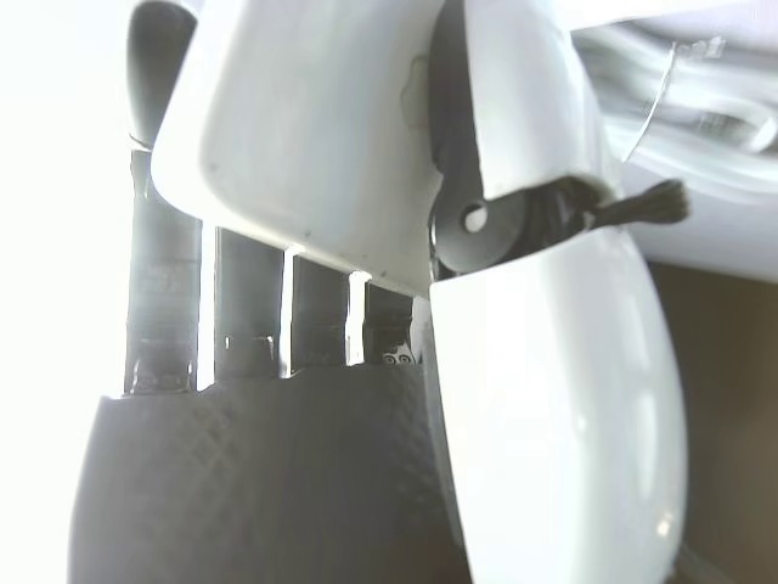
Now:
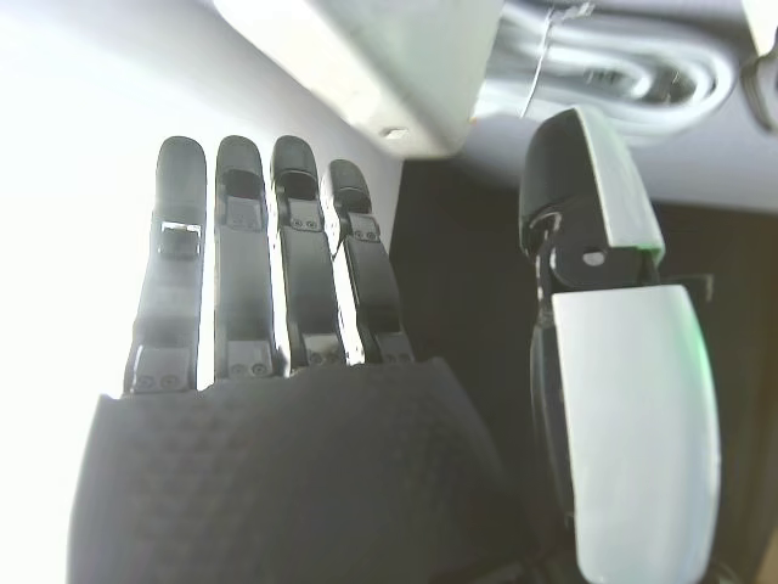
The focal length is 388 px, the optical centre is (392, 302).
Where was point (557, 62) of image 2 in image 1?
[675, 107]
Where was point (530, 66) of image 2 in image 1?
[645, 109]
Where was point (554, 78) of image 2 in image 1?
[668, 124]
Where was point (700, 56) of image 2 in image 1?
out of view
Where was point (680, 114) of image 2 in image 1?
out of view
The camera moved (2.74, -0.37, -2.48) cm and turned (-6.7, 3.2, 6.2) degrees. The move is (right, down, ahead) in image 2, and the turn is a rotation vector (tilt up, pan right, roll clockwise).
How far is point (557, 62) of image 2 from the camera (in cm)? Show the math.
Match in image 1: (675, 107)
Lens distortion: too large to triangulate
Depth ≈ 20.0 cm
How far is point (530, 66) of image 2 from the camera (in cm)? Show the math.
Match in image 1: (645, 109)
Lens distortion: too large to triangulate
Depth ≈ 20.2 cm
